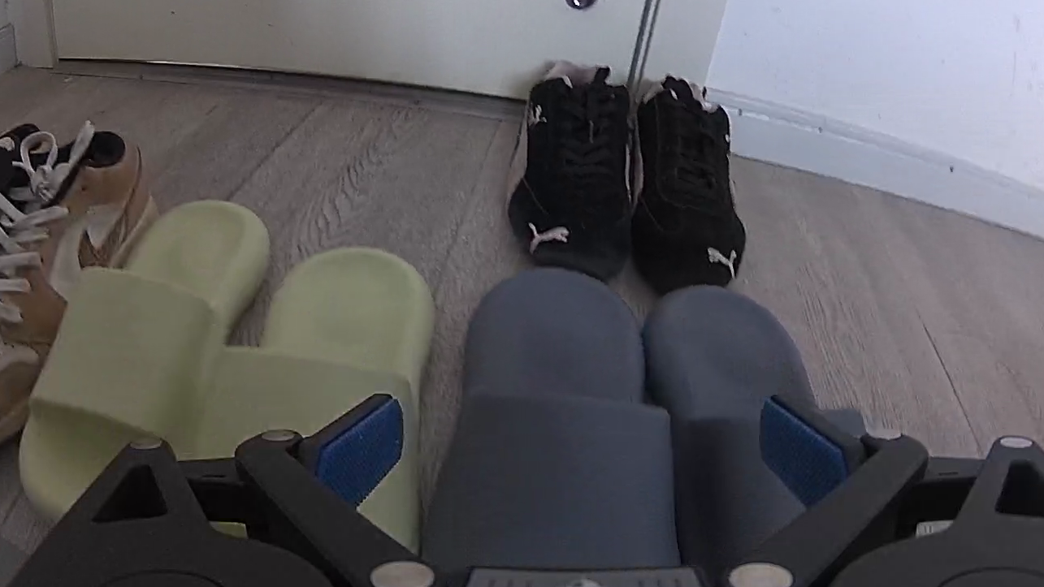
<question>Which direction should a lid resting on the tan sneaker seen at [84, 205] be shifted in the image to cover the matching sneaker seen at [589, 201] instead, left or right? Answer in JSON.</question>
<answer>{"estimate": "right"}</answer>
<question>Which way must the camera pan, right or left, for the skirting board seen at [783, 135] to arrive at the middle of the frame? Answer in JSON.</question>
<answer>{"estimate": "right"}</answer>
<question>Which of the matching sneaker seen at [589, 201] or the tan sneaker seen at [84, 205] would a ball rolled straight from the camera at constant speed take longer to hit, if aimed at each in turn? Answer in JSON.</question>
<answer>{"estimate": "the matching sneaker"}</answer>
<question>To approach the tan sneaker seen at [84, 205] from the side facing the matching sneaker seen at [589, 201], do I come in from the left or right, in the camera view? Answer in JSON.</question>
<answer>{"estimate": "right"}</answer>
